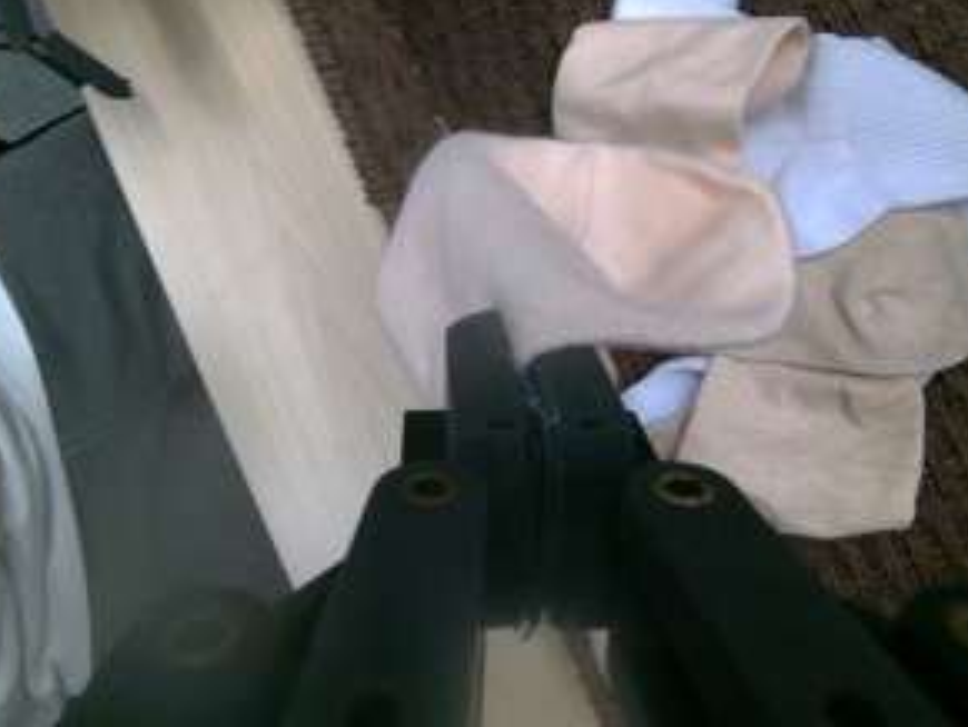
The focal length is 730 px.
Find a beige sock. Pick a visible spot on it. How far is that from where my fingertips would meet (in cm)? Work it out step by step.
Where the fingertips would meet: at (503, 368), depth: about 11.2 cm
Beige sock: at (662, 81), depth: about 25.9 cm
Ahead = object depth - fingertip depth = 25.9 - 11.2 = 14.7 cm
Right of the fingertips: about 6.9 cm
Down from the fingertips: about -9.4 cm
Total distance = sqrt(ahead^2 + right^2 + down^2) = sqrt(14.7^2 + 6.9^2 + (-9.4)^2) = 18.8 cm
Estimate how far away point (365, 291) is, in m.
0.339
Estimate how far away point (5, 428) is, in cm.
42.5
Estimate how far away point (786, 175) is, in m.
0.279
